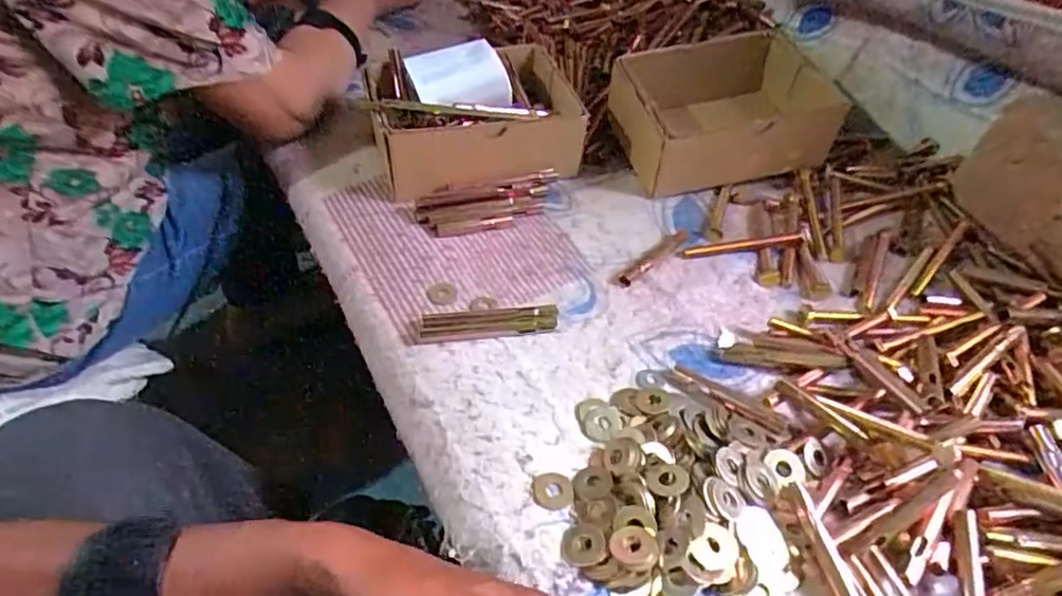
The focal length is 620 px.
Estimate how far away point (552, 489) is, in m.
0.38
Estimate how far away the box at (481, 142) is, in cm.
59.4
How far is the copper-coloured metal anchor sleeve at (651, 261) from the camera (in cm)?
53.3
